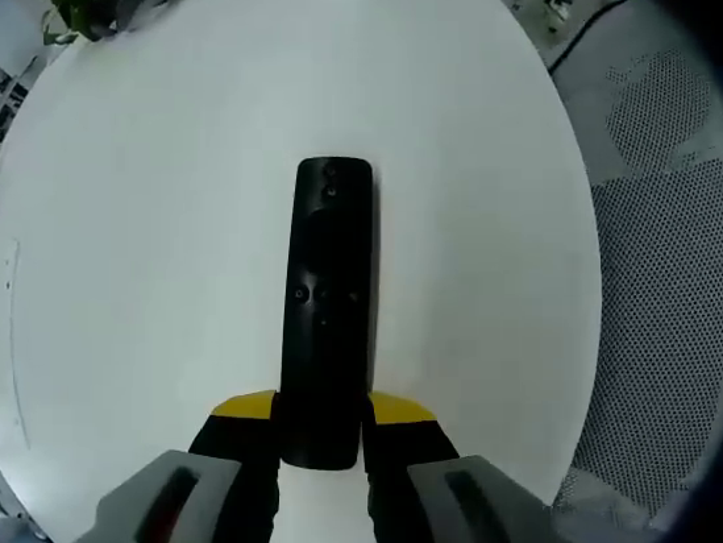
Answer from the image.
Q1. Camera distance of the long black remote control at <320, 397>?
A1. Roughly 4.2 inches.

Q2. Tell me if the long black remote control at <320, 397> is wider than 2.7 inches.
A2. Nope.

